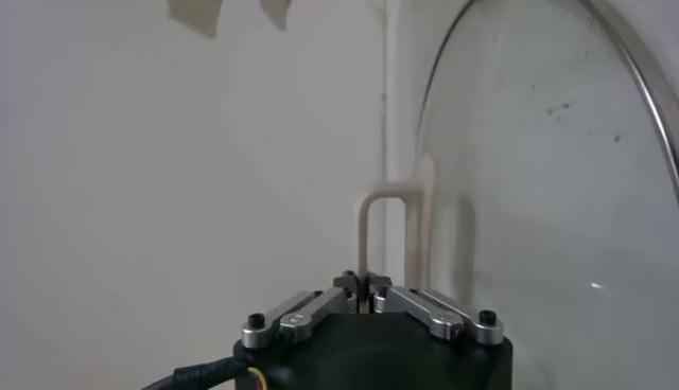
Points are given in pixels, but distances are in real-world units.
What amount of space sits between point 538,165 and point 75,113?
0.683 metres

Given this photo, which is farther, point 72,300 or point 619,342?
point 72,300

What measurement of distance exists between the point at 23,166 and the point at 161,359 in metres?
0.421

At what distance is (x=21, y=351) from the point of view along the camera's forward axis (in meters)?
0.652

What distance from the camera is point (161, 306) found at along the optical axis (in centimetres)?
64.9

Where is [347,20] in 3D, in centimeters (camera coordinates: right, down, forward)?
(0.7, -28.3, 55.2)

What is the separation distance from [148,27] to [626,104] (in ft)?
2.100

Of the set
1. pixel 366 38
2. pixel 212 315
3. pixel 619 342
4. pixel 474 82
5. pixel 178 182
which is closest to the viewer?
pixel 619 342

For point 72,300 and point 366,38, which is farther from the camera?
point 72,300

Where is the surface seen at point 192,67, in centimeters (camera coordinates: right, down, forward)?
(-24.4, -21.3, 56.3)

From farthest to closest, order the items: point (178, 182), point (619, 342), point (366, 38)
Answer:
point (178, 182), point (366, 38), point (619, 342)

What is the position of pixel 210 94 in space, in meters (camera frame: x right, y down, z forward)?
(-0.218, -0.171, 0.573)

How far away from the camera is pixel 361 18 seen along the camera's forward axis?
1.809 ft

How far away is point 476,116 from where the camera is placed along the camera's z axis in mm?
213

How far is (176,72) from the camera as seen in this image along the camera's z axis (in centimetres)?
56.4

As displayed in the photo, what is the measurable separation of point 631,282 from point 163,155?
0.632 m

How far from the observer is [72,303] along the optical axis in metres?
0.640

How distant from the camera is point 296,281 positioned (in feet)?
2.106

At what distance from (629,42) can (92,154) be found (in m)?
0.701

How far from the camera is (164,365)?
67.5cm

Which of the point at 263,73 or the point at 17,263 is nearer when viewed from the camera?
the point at 263,73

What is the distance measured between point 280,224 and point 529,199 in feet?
1.652

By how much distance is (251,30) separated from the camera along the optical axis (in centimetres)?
55.3
